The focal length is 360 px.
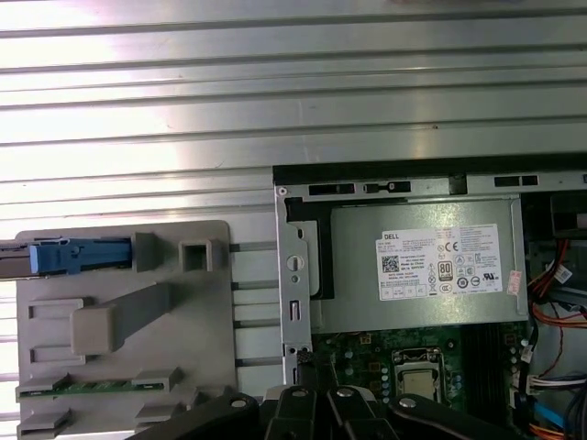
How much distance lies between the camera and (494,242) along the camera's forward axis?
0.22 metres

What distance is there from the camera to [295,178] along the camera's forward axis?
21.2cm

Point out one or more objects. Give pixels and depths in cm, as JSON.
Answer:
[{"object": "disk", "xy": [69, 256], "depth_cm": 24.0}]

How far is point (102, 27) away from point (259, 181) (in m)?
0.24

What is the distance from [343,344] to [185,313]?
0.531 ft

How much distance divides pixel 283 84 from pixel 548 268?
31.3cm

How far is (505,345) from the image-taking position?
35.5 centimetres

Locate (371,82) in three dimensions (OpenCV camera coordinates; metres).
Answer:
(0.083, -0.153, 0.388)

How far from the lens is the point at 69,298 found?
1.186 ft

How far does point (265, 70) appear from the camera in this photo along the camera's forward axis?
385 millimetres

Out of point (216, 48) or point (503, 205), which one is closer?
point (503, 205)

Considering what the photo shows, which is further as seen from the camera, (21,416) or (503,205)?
(21,416)

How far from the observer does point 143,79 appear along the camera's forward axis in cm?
38.2

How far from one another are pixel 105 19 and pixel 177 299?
30.6cm

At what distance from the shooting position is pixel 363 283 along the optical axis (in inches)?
8.73

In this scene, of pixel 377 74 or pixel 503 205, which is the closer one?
pixel 503 205

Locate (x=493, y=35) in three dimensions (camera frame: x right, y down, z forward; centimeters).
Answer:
(21.9, -20.7, 39.2)

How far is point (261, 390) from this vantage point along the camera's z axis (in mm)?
373
